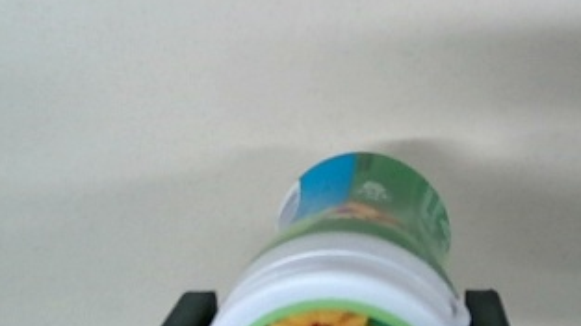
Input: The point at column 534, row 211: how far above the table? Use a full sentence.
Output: Measured up from the table, the point at column 534, row 211 is at 0.00 m.
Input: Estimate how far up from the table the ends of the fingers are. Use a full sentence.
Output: To bring its tips level with the table, the hand must descend 0.11 m.
